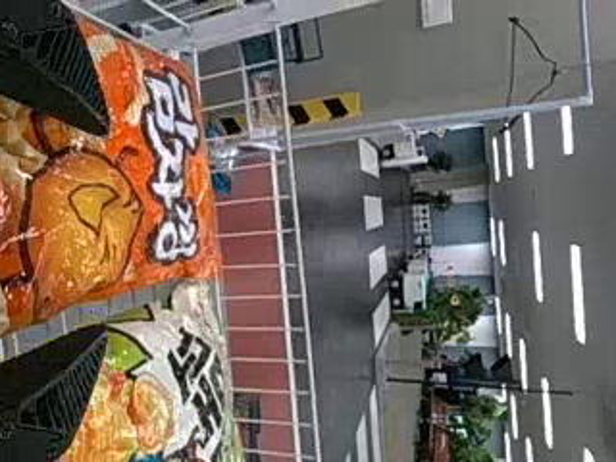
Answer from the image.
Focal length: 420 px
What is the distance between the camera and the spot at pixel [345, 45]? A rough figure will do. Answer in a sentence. Looking through the camera, the spot at pixel [345, 45] is about 2.0m away.
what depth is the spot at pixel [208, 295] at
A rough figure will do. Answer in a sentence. In this image, the depth of the spot at pixel [208, 295] is roughly 0.3m.
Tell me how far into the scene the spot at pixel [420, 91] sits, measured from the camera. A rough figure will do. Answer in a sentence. The spot at pixel [420, 91] lies at roughly 1.9m from the camera.
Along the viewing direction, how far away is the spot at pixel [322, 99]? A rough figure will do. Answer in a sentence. The spot at pixel [322, 99] lies at roughly 2.0m from the camera.
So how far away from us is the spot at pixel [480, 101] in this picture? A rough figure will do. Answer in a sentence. The estimated depth of the spot at pixel [480, 101] from the camera is 1.9m.
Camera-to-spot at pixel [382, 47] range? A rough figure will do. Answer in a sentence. The camera is separated from the spot at pixel [382, 47] by 1.9m.
